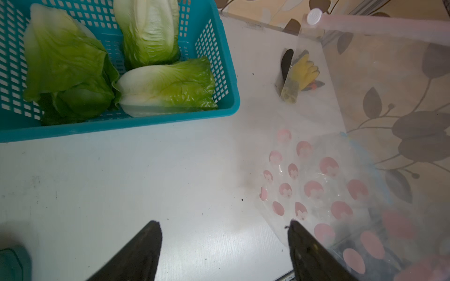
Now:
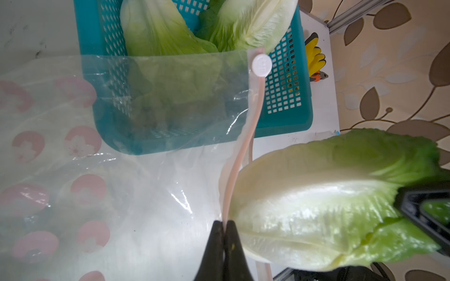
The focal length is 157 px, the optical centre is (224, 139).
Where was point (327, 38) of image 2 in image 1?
[321, 52]
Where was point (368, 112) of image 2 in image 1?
[372, 111]
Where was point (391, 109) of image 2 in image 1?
[393, 105]
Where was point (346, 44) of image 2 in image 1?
[340, 53]
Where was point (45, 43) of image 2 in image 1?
hidden
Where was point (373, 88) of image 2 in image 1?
[372, 88]
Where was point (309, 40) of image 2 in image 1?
[300, 56]
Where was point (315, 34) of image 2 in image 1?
[305, 50]
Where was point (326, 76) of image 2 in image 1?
[323, 84]
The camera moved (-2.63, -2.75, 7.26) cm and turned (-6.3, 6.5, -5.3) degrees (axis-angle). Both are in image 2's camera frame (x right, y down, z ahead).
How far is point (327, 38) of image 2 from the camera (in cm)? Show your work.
Match in image 1: (321, 52)
Lens distortion: small, but non-square pixels can throw off triangulation
Depth ≈ 60.6 cm
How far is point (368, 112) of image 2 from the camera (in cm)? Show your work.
Match in image 1: (372, 111)
Lens distortion: small
Corrected for the turn = (372, 111) rotated by (6.3, -6.5, 5.3) degrees = (346, 108)
Parallax in x = 346 - 368 = -22 px
Pixels from centre = 346 - 224 = 122 px
Depth = (focal length * move right - pixels from centre * move ahead) / parallax = (157 * (-2.63) - 122 * 7.26) / (-22) = (-412.91 - 885.72) / (-22) = -1298.63 / (-22) = 59.0 cm
